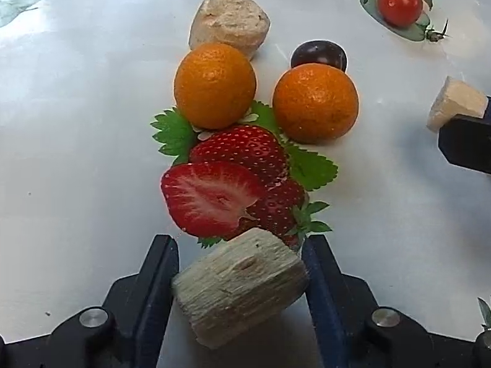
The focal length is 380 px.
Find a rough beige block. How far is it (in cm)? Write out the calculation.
Pixel: (239, 288)
Opposite edges: (184, 316), (296, 251)
Apparent size = √((296 - 184)² + (316 - 251)²) = 129 px
Actual size ≈ 3.6 cm
Depth = focal length × actual size / apparent size = 380 × 3.6 / 129 = 10.6 cm
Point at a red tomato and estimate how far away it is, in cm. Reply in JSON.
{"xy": [402, 4], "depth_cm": 21.7}
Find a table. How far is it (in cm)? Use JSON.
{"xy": [60, 136], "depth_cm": 15.2}
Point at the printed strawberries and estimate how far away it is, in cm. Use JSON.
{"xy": [236, 182], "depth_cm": 15.4}
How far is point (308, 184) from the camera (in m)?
0.159
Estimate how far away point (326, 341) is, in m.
0.082
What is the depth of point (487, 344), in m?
0.061
